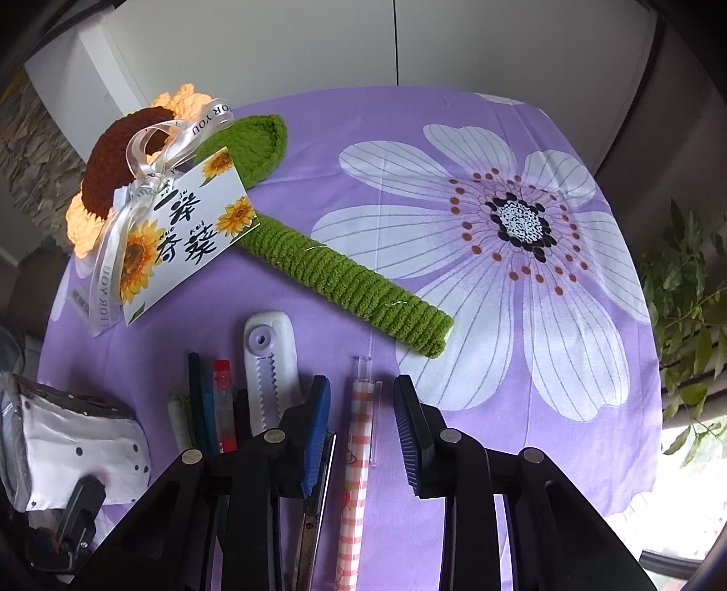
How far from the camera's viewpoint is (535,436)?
10.9 cm

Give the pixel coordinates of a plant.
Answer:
[691,295]

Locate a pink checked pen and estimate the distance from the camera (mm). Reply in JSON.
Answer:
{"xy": [356, 454], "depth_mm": 109}

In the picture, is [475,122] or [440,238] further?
[475,122]

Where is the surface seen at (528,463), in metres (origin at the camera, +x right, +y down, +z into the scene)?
(0.048, 0.043, 0.061)

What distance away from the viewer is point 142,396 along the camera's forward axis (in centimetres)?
13.3

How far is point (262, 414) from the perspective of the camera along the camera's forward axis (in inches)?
4.43

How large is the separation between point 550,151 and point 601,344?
18.2cm

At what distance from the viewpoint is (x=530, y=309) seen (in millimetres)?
134

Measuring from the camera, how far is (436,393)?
4.86 inches

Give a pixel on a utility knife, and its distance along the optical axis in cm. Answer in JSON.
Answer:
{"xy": [313, 509], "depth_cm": 10.0}

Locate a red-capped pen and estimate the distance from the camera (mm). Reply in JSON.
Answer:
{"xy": [223, 400], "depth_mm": 116}

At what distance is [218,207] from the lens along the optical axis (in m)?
0.14

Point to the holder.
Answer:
(81, 436)

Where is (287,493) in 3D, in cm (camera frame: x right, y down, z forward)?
(-2.1, 5.1, 6.5)

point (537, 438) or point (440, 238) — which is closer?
point (537, 438)

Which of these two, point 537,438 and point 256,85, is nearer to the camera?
point 537,438

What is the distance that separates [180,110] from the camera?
0.17 m

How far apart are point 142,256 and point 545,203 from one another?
0.28 metres

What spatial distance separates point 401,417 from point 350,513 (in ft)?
0.17

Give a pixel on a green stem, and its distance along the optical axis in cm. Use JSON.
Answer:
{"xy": [345, 282], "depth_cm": 12.5}

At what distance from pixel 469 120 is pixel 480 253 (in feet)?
0.52

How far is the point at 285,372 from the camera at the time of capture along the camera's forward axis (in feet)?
0.39
